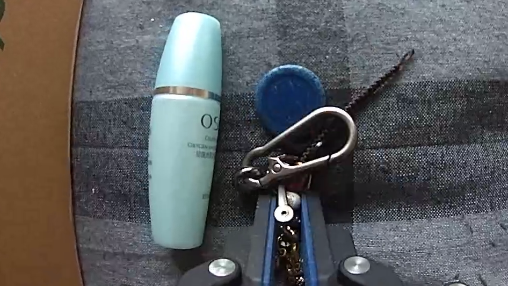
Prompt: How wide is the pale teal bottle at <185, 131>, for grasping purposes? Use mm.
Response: 25

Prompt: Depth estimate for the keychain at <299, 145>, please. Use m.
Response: 0.117

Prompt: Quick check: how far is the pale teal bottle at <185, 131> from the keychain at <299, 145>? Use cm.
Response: 4.0

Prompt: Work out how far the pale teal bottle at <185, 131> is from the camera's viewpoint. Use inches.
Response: 4.3

